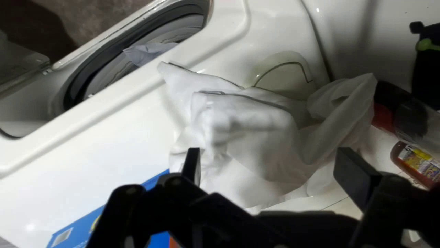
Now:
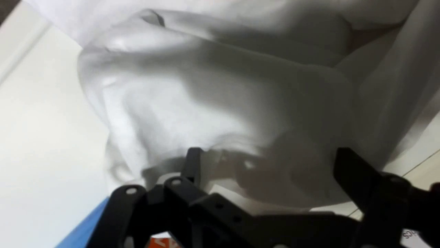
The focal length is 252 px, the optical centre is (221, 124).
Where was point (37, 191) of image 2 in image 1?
[119, 164]
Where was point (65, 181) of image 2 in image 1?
[137, 161]
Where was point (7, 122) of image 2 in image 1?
[123, 123]
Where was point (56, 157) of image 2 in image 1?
[138, 147]
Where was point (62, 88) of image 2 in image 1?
[158, 113]
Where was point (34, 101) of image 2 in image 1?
[141, 116]
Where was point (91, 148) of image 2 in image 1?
[159, 147]
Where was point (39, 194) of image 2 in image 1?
[119, 165]
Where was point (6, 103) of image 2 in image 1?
[127, 114]
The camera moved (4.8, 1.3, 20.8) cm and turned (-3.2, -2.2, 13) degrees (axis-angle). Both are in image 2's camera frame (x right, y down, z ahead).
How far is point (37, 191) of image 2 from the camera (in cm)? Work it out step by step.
Match in image 1: (119, 164)
Lens distortion: small
Corrected for the turn = (119, 164) rotated by (3.2, 2.2, -13) degrees = (141, 170)
Shift in x = 141 - 37 = 104 px
Pixels from centre = 141 - 221 = -80 px
Depth = (focal length * move right - pixels from centre * move ahead) / shift = (252 * 4.8 - (-80) * 20.8) / 104 = (1209.6 - (-1664)) / 104 = 2873.6 / 104 = 27.6 cm
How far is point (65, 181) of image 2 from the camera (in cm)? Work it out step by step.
Match in image 1: (137, 161)
Lens distortion: small
Corrected for the turn = (137, 161) rotated by (3.2, 2.2, -13) degrees = (157, 163)
Shift in x = 157 - 65 = 92 px
Pixels from centre = 157 - 221 = -64 px
Depth = (focal length * move right - pixels from centre * move ahead) / shift = (252 * 4.8 - (-64) * 20.8) / 92 = (1209.6 - (-1331.2)) / 92 = 2540.8 / 92 = 27.6 cm
